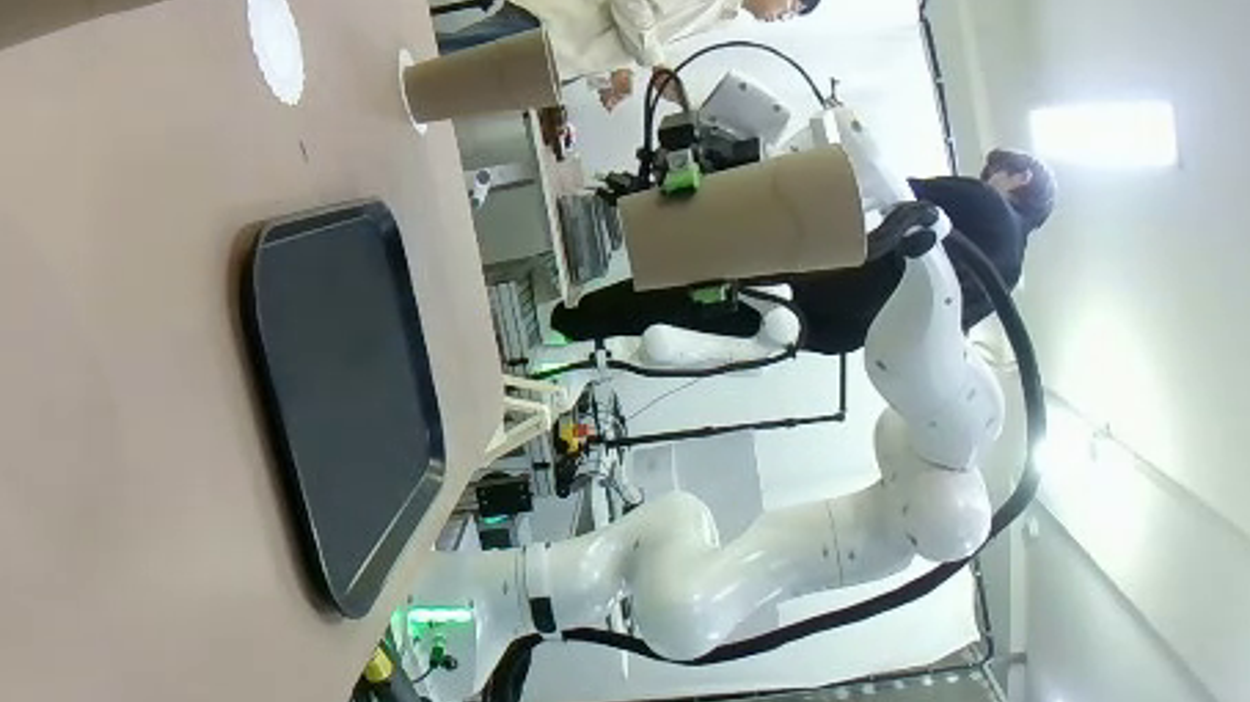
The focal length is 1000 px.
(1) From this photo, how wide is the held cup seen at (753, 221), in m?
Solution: About 0.077 meters, judging by the image.
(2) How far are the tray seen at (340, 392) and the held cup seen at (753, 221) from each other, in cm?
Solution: I get 32.5 centimeters.
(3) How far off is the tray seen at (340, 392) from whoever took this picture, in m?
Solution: 0.742 meters.
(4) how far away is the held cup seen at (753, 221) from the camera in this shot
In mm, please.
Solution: It's 638 millimeters away.
